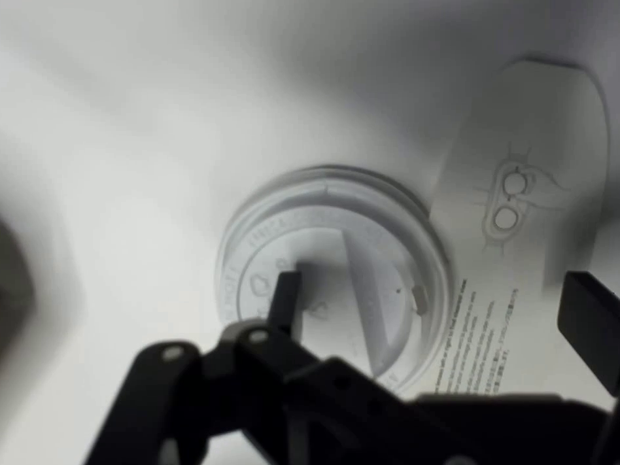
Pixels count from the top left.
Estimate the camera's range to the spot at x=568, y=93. 0.162 m
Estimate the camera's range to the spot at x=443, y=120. 0.170 m
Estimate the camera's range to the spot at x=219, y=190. 0.187 m
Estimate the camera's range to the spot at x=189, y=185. 0.188 m
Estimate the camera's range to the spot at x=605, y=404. 0.189 m
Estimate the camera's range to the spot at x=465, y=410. 0.091 m
